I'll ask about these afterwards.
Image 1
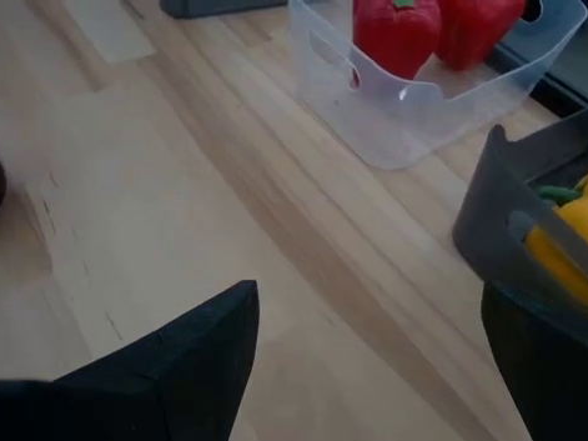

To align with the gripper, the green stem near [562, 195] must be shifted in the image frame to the left.
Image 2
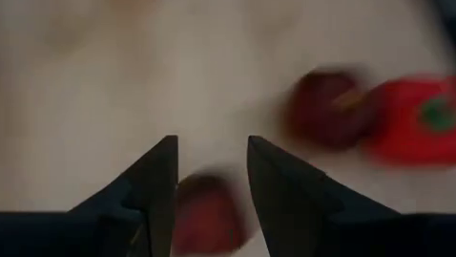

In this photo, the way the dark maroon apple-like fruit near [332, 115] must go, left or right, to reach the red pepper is right.
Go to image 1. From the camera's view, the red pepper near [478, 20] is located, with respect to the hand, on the right.
